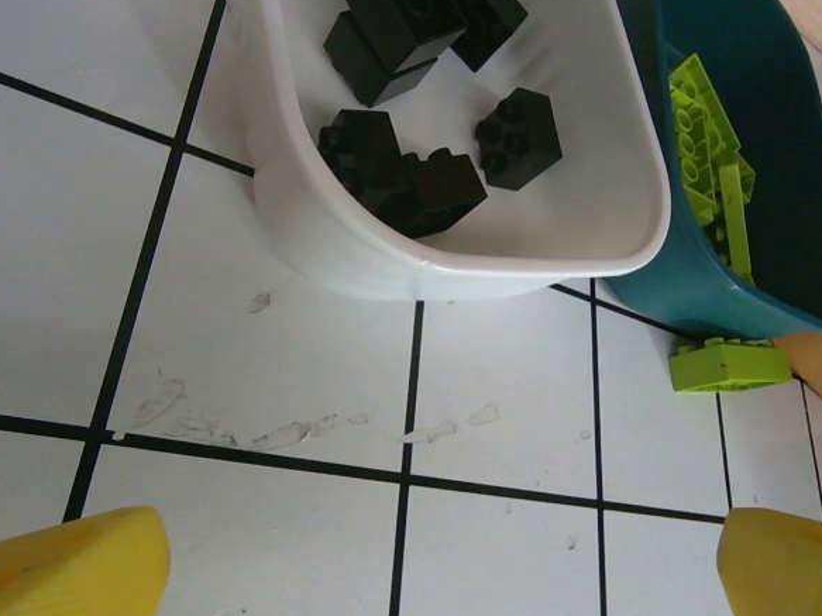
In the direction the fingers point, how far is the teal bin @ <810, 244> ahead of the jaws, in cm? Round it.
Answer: 25 cm.
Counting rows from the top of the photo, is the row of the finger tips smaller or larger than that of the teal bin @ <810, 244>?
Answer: Larger.
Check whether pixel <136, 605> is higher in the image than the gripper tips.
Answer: No.
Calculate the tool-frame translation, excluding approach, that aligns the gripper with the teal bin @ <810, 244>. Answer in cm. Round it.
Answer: Right by 22 cm / down by 3 cm.
